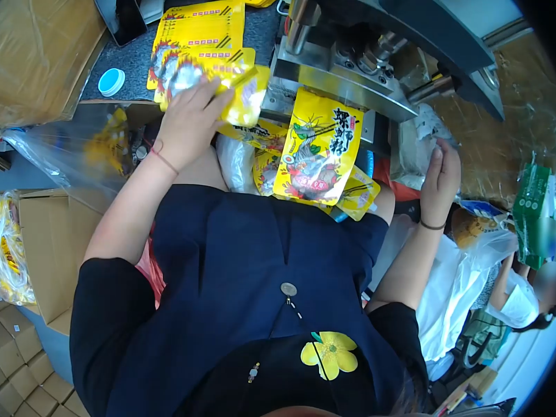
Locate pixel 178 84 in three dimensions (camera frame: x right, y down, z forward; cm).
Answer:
(-17.1, -22.4, 30.7)

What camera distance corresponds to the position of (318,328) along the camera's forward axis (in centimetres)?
23.8

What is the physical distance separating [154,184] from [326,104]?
28.5 centimetres

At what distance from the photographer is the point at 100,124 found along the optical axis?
1.798 ft

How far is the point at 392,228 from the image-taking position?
103.9 cm

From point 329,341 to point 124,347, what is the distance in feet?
0.774

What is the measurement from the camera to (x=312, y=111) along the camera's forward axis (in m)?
0.301

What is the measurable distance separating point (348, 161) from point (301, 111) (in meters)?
0.108

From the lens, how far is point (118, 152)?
0.636m

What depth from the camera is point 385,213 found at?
23.01 inches

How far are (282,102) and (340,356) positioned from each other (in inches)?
15.56

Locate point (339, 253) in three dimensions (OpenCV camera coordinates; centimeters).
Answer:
(12.5, 8.8, 41.5)

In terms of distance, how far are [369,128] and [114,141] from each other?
2.690ft

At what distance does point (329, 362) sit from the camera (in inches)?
8.06

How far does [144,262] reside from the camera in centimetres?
55.3

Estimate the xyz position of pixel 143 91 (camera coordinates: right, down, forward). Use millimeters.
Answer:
(-244, -223, 300)

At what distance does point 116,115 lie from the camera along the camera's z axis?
592 millimetres
